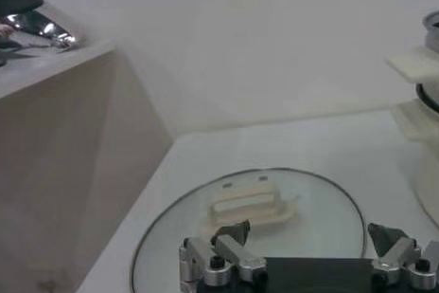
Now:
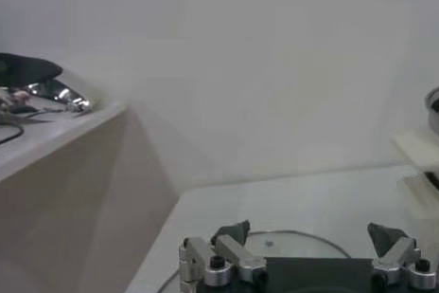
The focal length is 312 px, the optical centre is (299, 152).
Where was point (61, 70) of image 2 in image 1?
[42, 2]
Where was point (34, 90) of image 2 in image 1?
[17, 24]
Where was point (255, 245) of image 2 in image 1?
[250, 181]
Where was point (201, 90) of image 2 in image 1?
[192, 28]
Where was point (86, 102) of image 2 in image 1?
[72, 38]
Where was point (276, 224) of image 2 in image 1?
[271, 163]
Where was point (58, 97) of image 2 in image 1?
[42, 32]
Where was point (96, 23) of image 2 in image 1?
out of view
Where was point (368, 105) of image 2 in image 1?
[366, 46]
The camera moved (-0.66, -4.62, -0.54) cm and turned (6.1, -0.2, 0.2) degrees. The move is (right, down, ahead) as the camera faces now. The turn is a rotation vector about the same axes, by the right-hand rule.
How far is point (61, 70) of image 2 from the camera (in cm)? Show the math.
Match in image 1: (42, 2)
Lens distortion: small
Without the rotation = (42, 2) rotated by (-6.1, 0.2, -0.2) degrees = (54, 42)
Disparity in y = 42 - 70 = -28 px
Pixels from centre = 42 - 152 = -110 px
Depth = (focal length · move down - pixels from centre · move ahead) / disparity = (312 · (-4.62) - (-110) · (-0.54)) / (-28) = (-1441.44 - 59.4) / (-28) = -1500.84 / (-28) = 53.6 cm
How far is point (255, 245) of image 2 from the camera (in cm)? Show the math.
Match in image 1: (250, 181)
Lens distortion: small
Without the rotation = (250, 181) rotated by (-6.1, 0.2, -0.2) degrees = (251, 215)
Disparity in y = 215 - 245 = -30 px
Pixels from centre = 215 - 152 = 63 px
Depth = (focal length · move down - pixels from centre · move ahead) / disparity = (312 · (-4.62) - 63 · (-0.54)) / (-30) = (-1441.44 - (-34.02)) / (-30) = -1407.42 / (-30) = 46.9 cm
